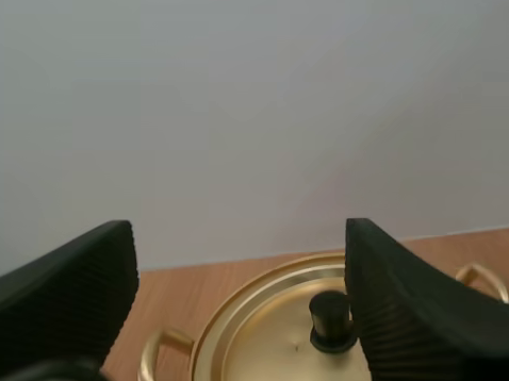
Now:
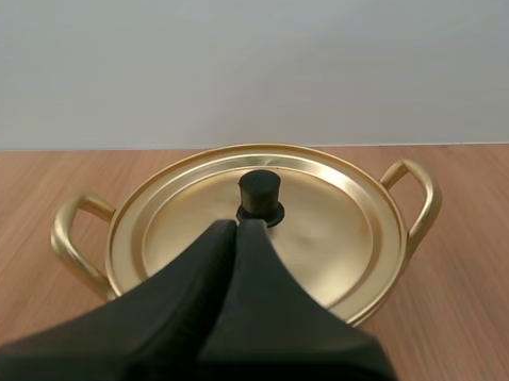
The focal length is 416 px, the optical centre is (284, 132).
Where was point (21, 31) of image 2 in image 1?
[98, 169]
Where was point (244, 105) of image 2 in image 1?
[303, 212]
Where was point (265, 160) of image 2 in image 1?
[332, 276]
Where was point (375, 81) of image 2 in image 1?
[429, 173]
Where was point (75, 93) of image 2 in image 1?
[145, 218]
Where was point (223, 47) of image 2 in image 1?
[277, 160]
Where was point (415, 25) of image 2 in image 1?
[460, 114]
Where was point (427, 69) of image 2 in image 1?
[481, 155]
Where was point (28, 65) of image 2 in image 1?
[104, 198]
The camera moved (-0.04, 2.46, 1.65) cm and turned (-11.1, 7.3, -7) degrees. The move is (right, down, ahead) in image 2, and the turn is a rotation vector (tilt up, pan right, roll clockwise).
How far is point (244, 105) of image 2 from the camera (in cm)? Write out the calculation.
Same point in image 1: (303, 212)
Lens distortion: small
With the camera's turn undone = (303, 212) rotated by (11.1, -7.3, 7) degrees = (245, 129)
Shift in y = 129 - 105 = 24 px
Pixels from centre = 129 - 132 = -3 px
Depth = (focal length * move down - pixels from centre * move ahead) / shift = (416 * 2.46 - (-3) * 1.65) / 24 = (1023.36 - (-4.95)) / 24 = 1028.31 / 24 = 42.8 cm
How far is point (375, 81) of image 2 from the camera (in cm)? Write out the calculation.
Same point in image 1: (429, 173)
Lens distortion: small
With the camera's turn undone = (429, 173) rotated by (11.1, -7.3, 7) degrees = (370, 106)
Shift in y = 106 - 81 = 25 px
Pixels from centre = 106 - 132 = -26 px
Depth = (focal length * move down - pixels from centre * move ahead) / shift = (416 * 2.46 - (-26) * 1.65) / 25 = (1023.36 - (-42.9)) / 25 = 1066.26 / 25 = 42.7 cm
